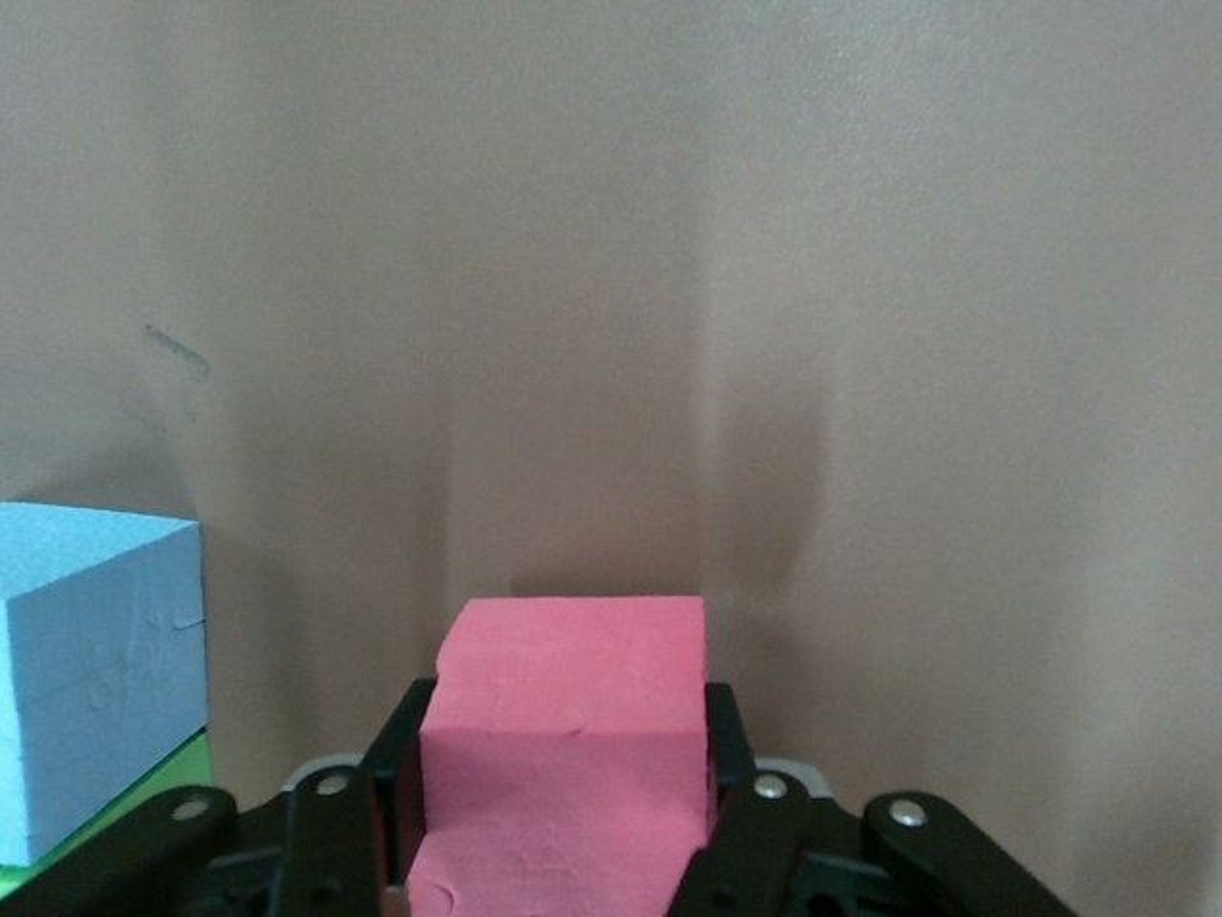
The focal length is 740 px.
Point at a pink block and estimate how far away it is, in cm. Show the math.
Pixel: (562, 734)
Endpoints: (422, 757), (705, 757)
Size in pixels = 705 - 422 = 283 px
True size ~ 5.1 cm
Depth = focal length * true size / size in pixels = 740 * 5.1 / 283 = 13.3 cm
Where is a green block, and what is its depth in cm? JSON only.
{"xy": [188, 765], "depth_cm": 20.2}
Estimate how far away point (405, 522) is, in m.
0.194
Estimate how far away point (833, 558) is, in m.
0.185
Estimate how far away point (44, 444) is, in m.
0.199
